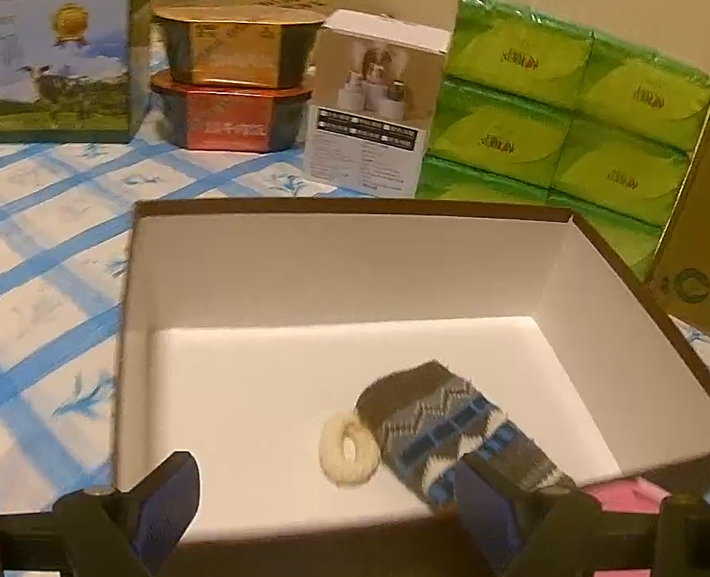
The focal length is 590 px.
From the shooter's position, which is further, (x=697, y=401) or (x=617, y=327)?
(x=617, y=327)

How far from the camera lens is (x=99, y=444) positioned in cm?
34.7

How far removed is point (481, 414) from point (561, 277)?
15.5 centimetres

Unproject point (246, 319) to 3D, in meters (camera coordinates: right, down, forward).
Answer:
(-0.083, 0.023, 0.447)

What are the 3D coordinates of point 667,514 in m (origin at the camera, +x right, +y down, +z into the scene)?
(0.053, 0.037, 0.083)

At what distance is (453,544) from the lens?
0.23 m

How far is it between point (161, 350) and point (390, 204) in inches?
7.84

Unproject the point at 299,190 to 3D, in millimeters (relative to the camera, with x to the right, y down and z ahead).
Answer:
(-60, -107, 635)

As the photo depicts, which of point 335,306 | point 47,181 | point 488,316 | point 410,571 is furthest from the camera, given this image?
point 47,181

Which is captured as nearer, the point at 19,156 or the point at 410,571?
the point at 410,571

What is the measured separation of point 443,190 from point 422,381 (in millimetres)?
255

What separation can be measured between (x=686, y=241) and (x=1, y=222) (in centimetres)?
69.5

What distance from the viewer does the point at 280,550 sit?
0.20 metres

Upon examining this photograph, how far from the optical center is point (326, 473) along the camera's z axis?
361mm

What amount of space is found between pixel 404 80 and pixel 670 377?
383 mm

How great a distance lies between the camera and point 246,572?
0.21 m

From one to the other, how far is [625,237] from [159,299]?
1.477 ft

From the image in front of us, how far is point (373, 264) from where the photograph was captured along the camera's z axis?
1.444 feet

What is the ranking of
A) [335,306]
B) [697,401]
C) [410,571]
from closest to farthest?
1. [410,571]
2. [697,401]
3. [335,306]

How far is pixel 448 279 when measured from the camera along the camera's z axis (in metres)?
0.47

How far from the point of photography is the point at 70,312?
0.44 m

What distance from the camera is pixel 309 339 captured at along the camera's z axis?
0.46 metres
